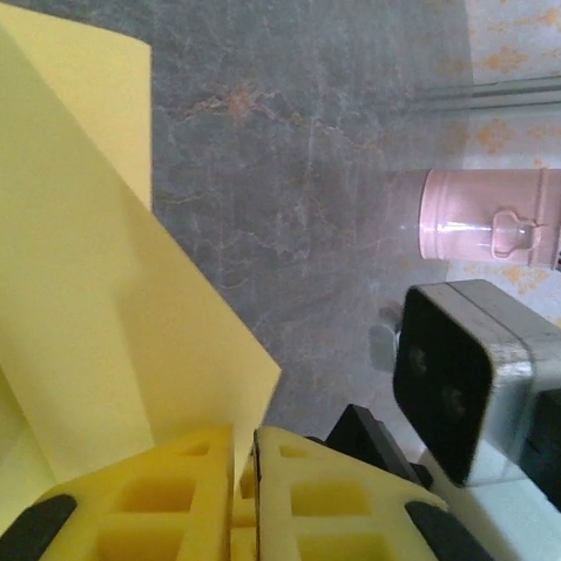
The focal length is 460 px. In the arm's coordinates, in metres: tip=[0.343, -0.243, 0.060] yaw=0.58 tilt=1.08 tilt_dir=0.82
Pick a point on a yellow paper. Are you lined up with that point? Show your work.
Yellow paper: at (123, 355)
Spot straight below the gripper: (242, 452)
Offset right in the image: about -0.008 m
Offset up in the image: about 0.019 m
Image right, in the arm's axes = (cos(yaw), sin(yaw)) = (cos(0.58), sin(0.58)) = (0.836, 0.548)
Image up, in the arm's axes = (-sin(yaw), cos(yaw)) = (-0.548, 0.836)
Move = offset right * image right + offset up * image up = -0.008 * (0.836, 0.548) + 0.019 * (-0.548, 0.836) = (-0.017, 0.011) m
Target = tip + move = (0.343, -0.243) + (-0.017, 0.011) = (0.326, -0.232) m
Distance to move = sqrt((-0.017)^2 + 0.011^2) = 0.02025 m
Lined up (within 0.02 m)? 0.02025 >= 0.02, so no
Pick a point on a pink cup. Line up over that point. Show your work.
Pink cup: at (486, 216)
Spot straight below the gripper: (242, 452)
Offset right in the image: about 0.390 m
Offset up in the image: about 0.013 m
Image right, in the arm's axes = (cos(yaw), sin(yaw)) = (cos(0.58), sin(0.58)) = (0.836, 0.548)
Image up, in the arm's axes = (-sin(yaw), cos(yaw)) = (-0.548, 0.836)
Move = offset right * image right + offset up * image up = 0.390 * (0.836, 0.548) + 0.013 * (-0.548, 0.836) = (0.319, 0.225) m
Target = tip + move = (0.343, -0.243) + (0.319, 0.225) = (0.662, -0.018) m
Distance to move = sqrt(0.319^2 + 0.225^2) = 0.390 m
Lined up to begin with (within 0.02 m)? 0.390 >= 0.02, so no
